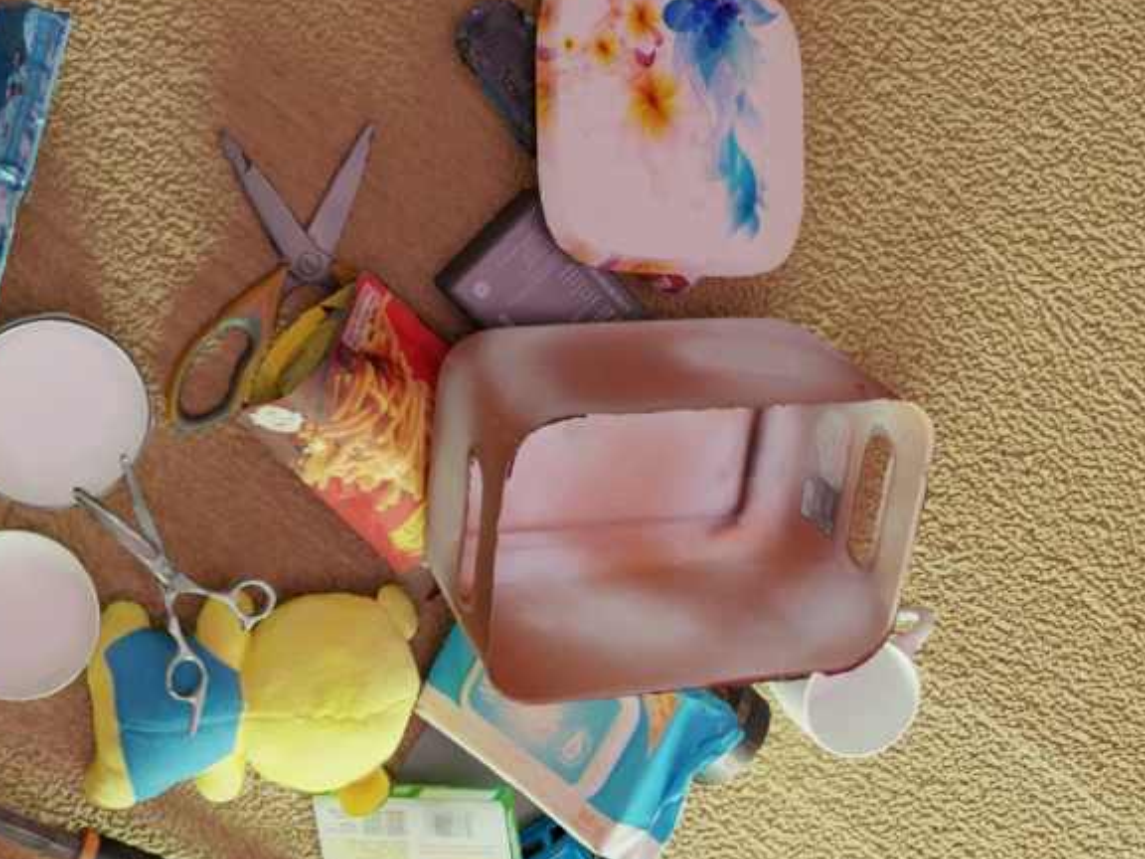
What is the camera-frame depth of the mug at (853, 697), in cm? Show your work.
Edge pixels: (775, 706), (934, 616)
Actual span across the view: about 12.1 cm
Apparent span = sqrt((934 - 775)^2 + (706 - 616)^2) = 183 px
Focal length: about 1820 px
Depth = focal length * actual span / apparent span = 1820 * 12.1 / 183 = 120.3 cm
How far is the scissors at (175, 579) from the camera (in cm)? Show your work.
Edge pixels: (78, 486), (195, 733)
Actual span across the view: about 16.0 cm
Apparent span = sqrt((195 - 78)^2 + (733 - 486)^2) = 273 px
Depth = focal length * actual span / apparent span = 1820 * 16.0 / 273 = 106.7 cm
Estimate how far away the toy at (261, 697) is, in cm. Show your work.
Edge pixels: (89, 699), (421, 684)
Actual span across the view: about 20.7 cm
Apparent span = sqrt((421 - 89)^2 + (699 - 684)^2) = 332 px
Depth = focal length * actual span / apparent span = 1820 * 20.7 / 332 = 113.5 cm
